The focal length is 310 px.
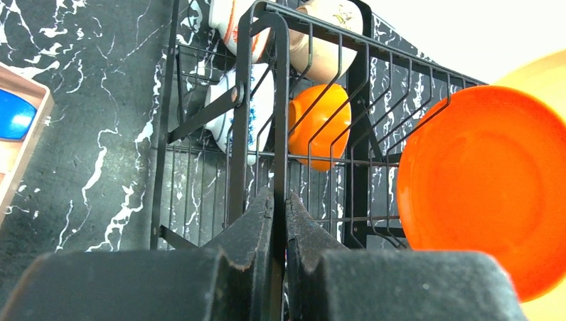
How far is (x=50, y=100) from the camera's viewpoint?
0.962 ft

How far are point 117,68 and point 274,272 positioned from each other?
0.33m

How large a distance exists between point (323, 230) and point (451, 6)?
635 millimetres

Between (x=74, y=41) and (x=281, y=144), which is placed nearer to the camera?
(x=281, y=144)

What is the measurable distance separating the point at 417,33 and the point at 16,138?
0.69 meters

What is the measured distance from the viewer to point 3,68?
251 mm

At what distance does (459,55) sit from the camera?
2.238 feet

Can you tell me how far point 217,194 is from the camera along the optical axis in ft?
1.31

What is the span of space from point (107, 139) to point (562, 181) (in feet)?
1.34

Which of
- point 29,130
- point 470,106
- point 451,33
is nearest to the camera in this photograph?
point 470,106

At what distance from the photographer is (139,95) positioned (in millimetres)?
361

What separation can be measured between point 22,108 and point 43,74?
0.164 ft

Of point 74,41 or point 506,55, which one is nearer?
point 74,41

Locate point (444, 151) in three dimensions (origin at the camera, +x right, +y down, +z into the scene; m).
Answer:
(0.134, -0.007, 0.253)

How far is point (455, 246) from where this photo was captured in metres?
0.25

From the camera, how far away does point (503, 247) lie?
8.92 inches

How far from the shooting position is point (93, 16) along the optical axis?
0.34 metres

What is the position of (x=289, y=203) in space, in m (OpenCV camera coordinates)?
(0.003, 0.017, 0.123)

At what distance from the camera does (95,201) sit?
329mm

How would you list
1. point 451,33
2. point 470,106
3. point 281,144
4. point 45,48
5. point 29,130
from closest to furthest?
1. point 281,144
2. point 470,106
3. point 29,130
4. point 45,48
5. point 451,33

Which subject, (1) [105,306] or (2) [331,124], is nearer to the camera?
(1) [105,306]

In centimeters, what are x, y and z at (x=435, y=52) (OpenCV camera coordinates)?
(34.5, -24.4, 68.8)

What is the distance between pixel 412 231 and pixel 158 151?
0.935 feet
